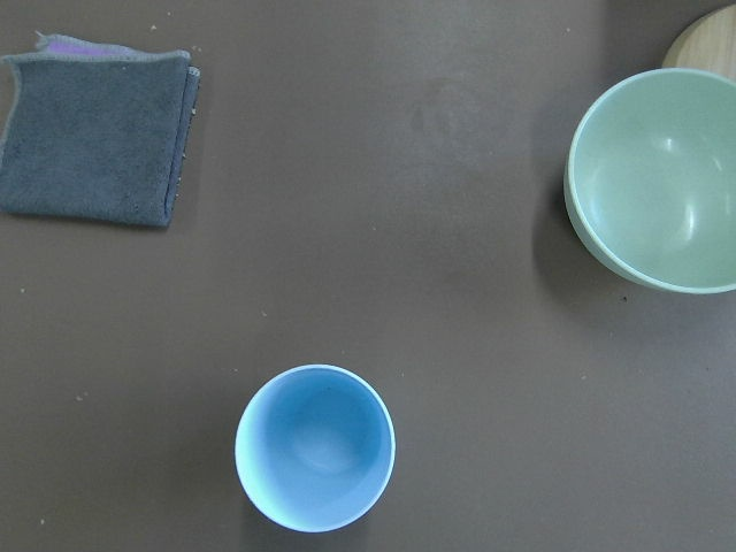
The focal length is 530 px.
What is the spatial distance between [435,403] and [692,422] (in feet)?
0.524

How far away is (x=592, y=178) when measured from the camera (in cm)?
34.9

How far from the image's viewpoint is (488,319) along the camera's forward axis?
344mm

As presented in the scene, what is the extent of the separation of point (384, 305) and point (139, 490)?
19.2 cm

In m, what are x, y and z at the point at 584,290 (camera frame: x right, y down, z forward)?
(0.140, 0.010, 0.345)

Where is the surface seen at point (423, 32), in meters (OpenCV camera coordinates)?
(0.039, -0.173, 0.381)

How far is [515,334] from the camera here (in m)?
0.342

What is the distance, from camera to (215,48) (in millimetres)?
383

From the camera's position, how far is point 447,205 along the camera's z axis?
1.175 ft

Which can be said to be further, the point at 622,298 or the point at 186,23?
the point at 186,23

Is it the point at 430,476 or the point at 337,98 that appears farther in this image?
the point at 337,98

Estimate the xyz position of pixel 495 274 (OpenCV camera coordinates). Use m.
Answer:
(0.082, 0.000, 0.349)

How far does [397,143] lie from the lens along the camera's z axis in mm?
367

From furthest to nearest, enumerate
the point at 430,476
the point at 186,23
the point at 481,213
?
the point at 186,23 > the point at 481,213 > the point at 430,476

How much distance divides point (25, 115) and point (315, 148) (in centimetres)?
20.3

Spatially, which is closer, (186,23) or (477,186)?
(477,186)

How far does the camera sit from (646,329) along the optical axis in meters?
0.340

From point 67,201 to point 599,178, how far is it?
353 millimetres

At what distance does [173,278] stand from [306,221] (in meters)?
0.097

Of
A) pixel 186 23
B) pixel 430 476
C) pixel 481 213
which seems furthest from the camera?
pixel 186 23

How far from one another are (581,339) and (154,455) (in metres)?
0.280

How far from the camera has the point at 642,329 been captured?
340mm

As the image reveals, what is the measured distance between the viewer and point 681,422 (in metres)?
0.329
